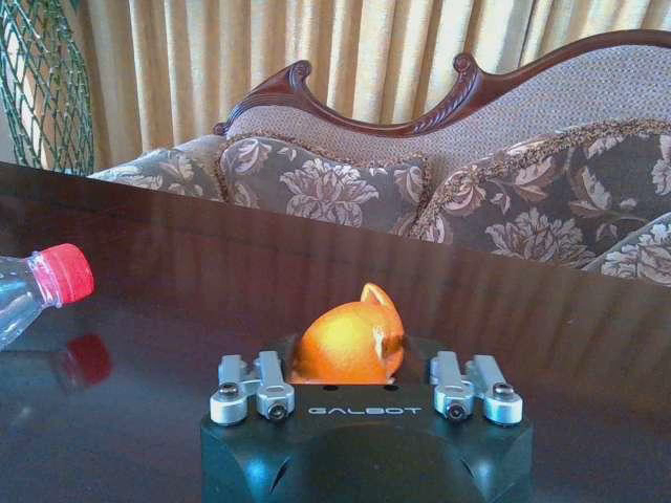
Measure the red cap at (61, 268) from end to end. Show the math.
Actual span: about 3.2 cm
Endpoints: (52, 246), (74, 301)
Span in the image = sqrt((74 - 52)^2 + (301 - 246)^2) = 59 px
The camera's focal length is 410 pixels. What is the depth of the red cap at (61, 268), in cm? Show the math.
Distance from the camera = focal length * actual span / span in the image = 410 * 3.2 / 59 = 22.2 cm
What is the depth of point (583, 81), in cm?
124.6
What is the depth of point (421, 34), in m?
1.785
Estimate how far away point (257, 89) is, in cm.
154.0
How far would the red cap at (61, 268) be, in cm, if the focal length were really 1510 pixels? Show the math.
Distance from the camera = focal length * actual span / span in the image = 1510 * 3.2 / 59 = 81.9 cm
